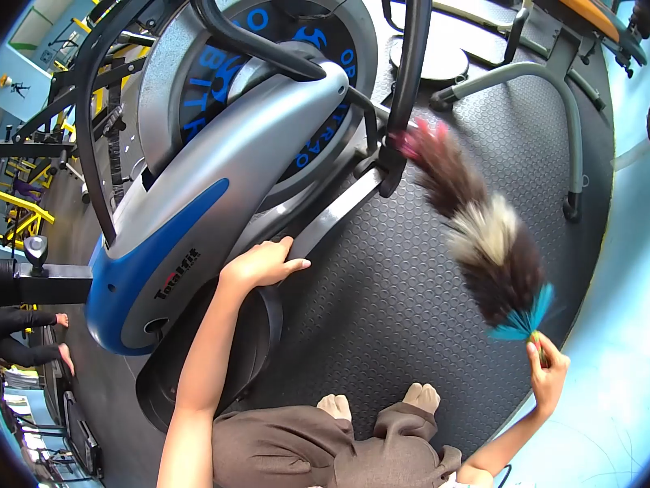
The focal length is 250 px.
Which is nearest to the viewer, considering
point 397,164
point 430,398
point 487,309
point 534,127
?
point 487,309

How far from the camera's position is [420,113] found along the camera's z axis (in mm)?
580

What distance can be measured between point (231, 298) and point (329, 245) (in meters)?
0.339

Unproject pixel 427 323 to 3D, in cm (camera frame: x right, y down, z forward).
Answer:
(21.7, 17.1, 48.5)

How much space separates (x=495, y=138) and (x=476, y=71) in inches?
10.99

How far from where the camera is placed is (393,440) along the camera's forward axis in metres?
0.193

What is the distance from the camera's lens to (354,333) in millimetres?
525

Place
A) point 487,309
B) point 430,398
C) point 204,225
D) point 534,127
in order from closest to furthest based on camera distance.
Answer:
point 487,309
point 204,225
point 430,398
point 534,127

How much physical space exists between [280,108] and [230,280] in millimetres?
220

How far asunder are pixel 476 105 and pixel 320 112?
1.704 ft

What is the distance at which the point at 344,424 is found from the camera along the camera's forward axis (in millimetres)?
444

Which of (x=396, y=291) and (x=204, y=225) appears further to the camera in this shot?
(x=396, y=291)

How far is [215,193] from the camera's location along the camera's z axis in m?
0.304

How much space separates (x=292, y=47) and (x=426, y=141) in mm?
234

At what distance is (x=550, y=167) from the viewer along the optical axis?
0.449m

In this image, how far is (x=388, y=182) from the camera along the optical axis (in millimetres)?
395

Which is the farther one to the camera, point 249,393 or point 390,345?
point 249,393

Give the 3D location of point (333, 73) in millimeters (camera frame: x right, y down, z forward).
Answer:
(10, -250, 306)

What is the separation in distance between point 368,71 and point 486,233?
1.277 feet

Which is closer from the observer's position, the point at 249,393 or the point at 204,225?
the point at 204,225

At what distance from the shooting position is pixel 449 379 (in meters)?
0.446

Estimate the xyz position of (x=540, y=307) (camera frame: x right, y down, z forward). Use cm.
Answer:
(27.8, 8.6, 22.7)

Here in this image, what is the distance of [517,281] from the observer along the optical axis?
0.231 meters
